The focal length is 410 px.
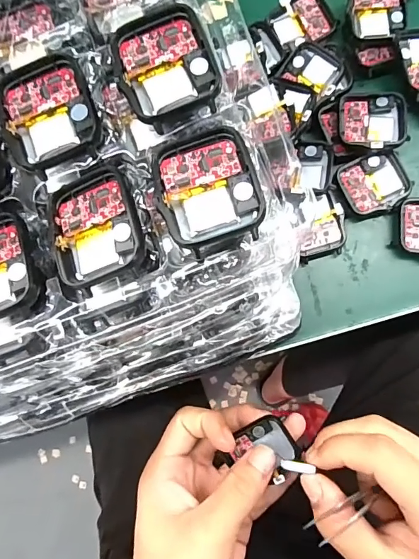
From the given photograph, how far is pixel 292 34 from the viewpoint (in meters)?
0.286

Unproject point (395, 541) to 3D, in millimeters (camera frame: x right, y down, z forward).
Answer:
(96, 135, 209)

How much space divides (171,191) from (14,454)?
101.0 centimetres

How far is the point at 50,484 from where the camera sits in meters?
0.969

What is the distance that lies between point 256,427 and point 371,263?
131mm

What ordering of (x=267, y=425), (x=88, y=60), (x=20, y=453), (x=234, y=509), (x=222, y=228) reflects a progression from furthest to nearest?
1. (x=20, y=453)
2. (x=267, y=425)
3. (x=234, y=509)
4. (x=88, y=60)
5. (x=222, y=228)

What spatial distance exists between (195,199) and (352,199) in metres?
0.149

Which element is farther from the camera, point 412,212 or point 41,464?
point 41,464

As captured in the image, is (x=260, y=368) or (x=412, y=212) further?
(x=260, y=368)

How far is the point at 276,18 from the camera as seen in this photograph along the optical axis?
11.26 inches

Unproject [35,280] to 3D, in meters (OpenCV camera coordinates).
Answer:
(-0.069, 0.000, 0.164)

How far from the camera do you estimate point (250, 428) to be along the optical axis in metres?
0.254

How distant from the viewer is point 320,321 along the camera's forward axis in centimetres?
27.1

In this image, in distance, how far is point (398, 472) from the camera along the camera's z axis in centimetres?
20.0

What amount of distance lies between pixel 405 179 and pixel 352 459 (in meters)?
0.178

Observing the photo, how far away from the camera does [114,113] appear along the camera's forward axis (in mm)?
179

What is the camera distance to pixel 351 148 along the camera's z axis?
0.880ft

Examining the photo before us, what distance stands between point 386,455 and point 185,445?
117 millimetres

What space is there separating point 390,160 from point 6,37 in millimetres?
230

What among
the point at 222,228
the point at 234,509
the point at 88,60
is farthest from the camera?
the point at 234,509

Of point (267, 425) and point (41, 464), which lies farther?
point (41, 464)

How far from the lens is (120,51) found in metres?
0.167

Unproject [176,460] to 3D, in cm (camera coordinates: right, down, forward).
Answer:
(-2.0, 11.1, 25.1)
